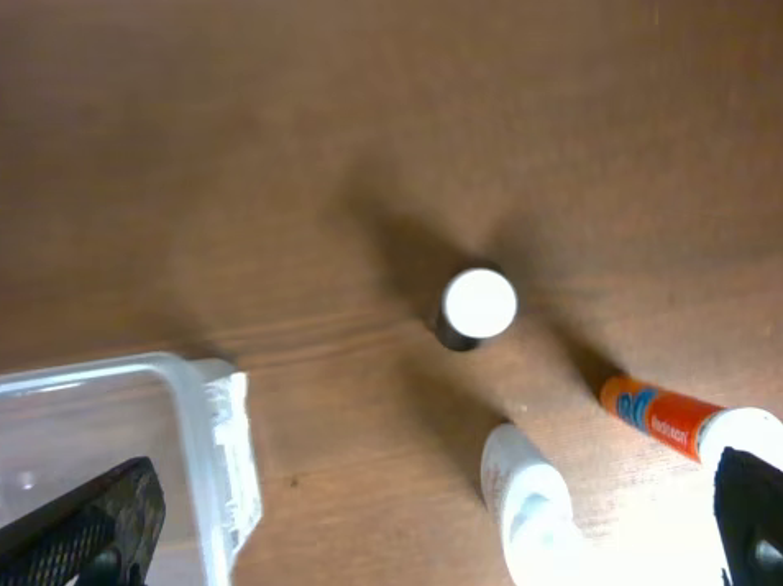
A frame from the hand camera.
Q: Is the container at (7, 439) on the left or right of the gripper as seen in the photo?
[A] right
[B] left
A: [B] left
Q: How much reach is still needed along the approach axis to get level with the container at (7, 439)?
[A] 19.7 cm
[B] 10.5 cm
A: [A] 19.7 cm
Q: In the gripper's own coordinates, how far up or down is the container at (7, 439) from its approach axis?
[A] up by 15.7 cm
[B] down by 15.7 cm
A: [B] down by 15.7 cm
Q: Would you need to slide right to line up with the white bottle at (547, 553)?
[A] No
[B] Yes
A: [B] Yes
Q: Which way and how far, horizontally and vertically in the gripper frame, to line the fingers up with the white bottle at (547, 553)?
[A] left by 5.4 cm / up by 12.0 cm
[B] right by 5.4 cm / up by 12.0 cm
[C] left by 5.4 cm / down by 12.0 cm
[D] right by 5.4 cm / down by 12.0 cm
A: [D] right by 5.4 cm / down by 12.0 cm
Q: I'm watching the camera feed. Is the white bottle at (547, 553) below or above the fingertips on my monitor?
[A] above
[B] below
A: [B] below
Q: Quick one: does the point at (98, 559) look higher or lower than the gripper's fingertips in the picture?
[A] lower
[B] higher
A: [A] lower
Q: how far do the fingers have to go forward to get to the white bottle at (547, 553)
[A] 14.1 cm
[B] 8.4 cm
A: [B] 8.4 cm
